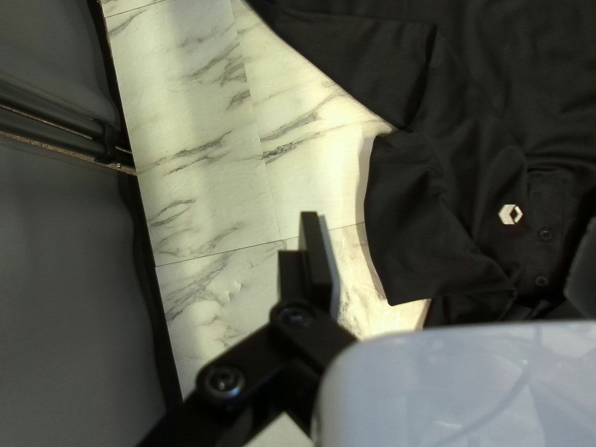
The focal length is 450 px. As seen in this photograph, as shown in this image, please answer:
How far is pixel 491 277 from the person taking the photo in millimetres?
461

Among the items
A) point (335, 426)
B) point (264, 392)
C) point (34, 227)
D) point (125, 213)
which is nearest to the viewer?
point (335, 426)

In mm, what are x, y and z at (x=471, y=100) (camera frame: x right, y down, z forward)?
(178, -127, 481)

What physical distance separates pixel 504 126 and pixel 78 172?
1.453 ft

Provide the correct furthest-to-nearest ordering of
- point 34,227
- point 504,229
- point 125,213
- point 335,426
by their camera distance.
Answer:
point 125,213
point 504,229
point 34,227
point 335,426

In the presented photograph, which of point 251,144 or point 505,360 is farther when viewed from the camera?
point 251,144

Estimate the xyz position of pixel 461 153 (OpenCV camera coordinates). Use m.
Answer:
(0.167, -0.071, 0.477)

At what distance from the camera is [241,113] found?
52.0 centimetres

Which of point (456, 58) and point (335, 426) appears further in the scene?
point (456, 58)

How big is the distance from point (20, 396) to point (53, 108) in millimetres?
257

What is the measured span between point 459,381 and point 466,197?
436mm

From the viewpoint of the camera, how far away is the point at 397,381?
70 millimetres

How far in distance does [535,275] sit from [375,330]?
0.569 feet

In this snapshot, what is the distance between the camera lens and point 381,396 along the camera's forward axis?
0.223 feet

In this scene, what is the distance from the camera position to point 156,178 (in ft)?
1.723

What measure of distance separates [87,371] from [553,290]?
0.468 m

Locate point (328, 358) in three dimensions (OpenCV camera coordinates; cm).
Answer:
(0.6, 2.7, 9.0)

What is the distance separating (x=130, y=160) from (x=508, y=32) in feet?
1.450

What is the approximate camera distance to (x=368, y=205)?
1.609 feet

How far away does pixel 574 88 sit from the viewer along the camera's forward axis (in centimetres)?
48.8

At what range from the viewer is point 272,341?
0.329ft

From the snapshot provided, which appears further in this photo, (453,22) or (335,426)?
(453,22)

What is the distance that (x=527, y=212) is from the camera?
0.487 m
